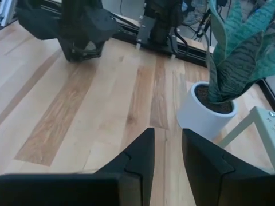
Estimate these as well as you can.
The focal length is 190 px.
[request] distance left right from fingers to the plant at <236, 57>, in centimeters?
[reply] Right: 9.9 centimeters.
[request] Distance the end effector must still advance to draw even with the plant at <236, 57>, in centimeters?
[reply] 14.8 centimeters.
